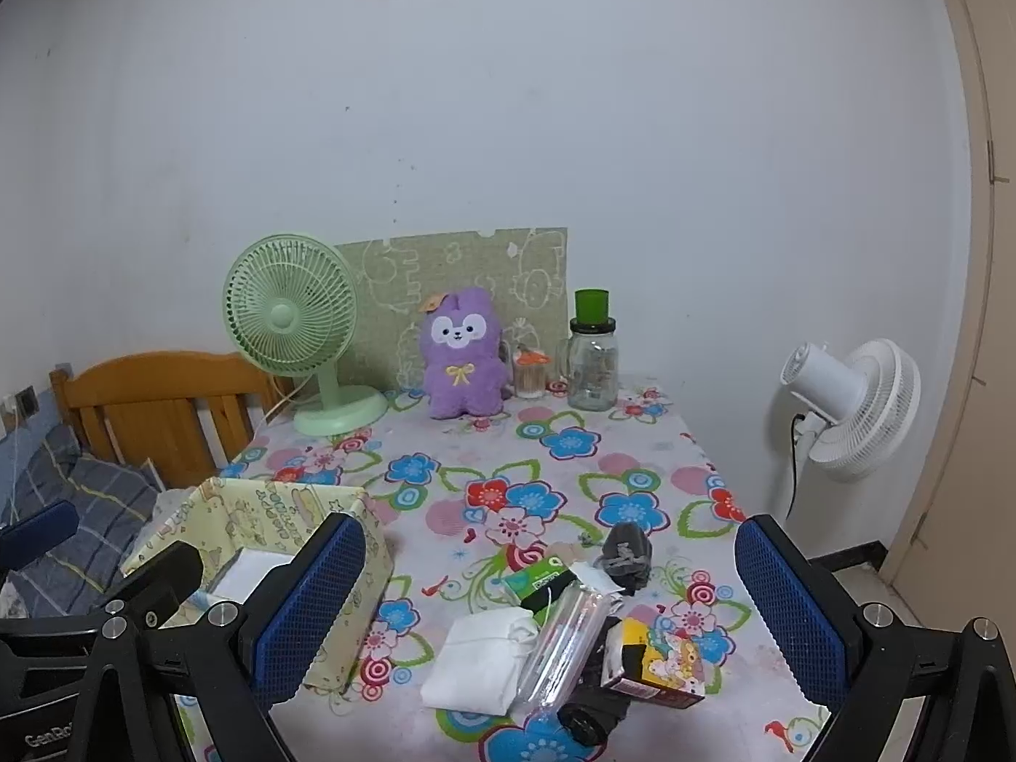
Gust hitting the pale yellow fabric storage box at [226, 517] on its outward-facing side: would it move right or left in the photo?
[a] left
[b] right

b

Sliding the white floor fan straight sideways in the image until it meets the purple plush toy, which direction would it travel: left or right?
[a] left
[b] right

a

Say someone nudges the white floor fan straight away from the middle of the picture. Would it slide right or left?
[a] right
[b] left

a

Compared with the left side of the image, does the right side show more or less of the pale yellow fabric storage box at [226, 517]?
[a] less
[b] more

a

